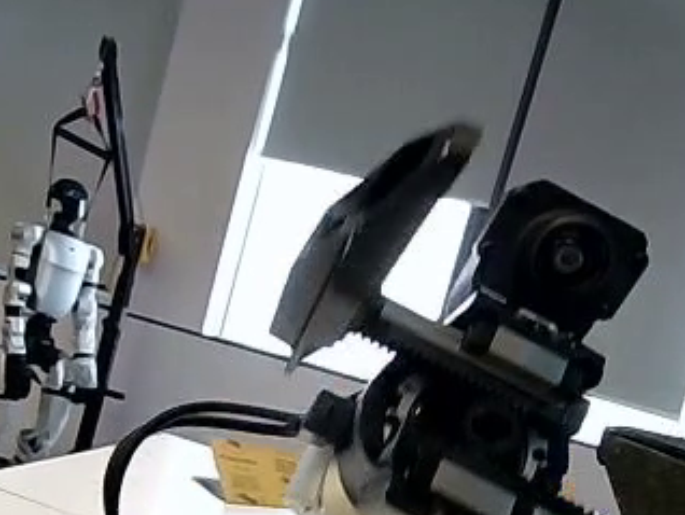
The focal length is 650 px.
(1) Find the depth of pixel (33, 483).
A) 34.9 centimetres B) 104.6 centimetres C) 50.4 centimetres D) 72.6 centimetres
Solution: D
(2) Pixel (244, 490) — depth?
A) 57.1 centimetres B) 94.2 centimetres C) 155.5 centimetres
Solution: B
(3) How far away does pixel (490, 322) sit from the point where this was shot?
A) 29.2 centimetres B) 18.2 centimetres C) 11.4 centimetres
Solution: B
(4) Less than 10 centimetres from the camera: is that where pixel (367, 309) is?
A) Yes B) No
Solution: B
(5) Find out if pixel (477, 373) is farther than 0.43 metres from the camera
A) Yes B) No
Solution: B
